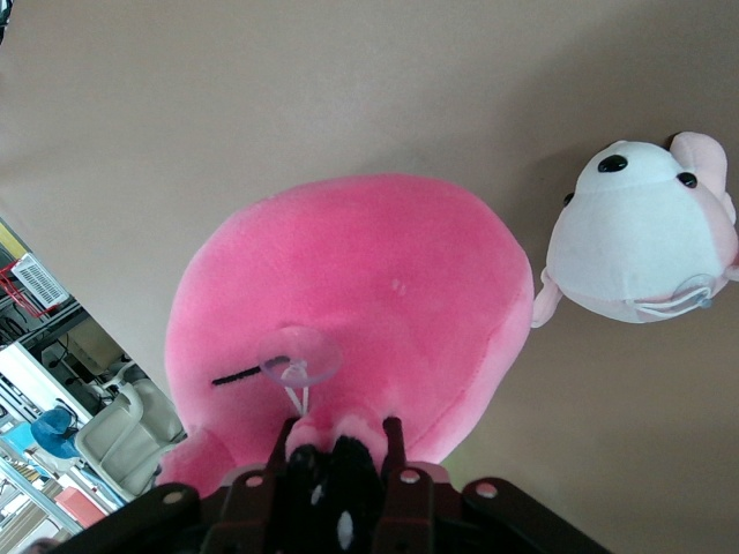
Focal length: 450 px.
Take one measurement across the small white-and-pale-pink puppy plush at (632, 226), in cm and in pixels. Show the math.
Actual size ≈ 11.1 cm
Opposite edges: (630, 140), (636, 324)
Apparent size = √((636 − 630)² + (324 − 140)²) = 184 px
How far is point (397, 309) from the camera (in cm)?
16.9
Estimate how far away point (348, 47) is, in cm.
42.9
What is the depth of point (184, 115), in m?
0.588
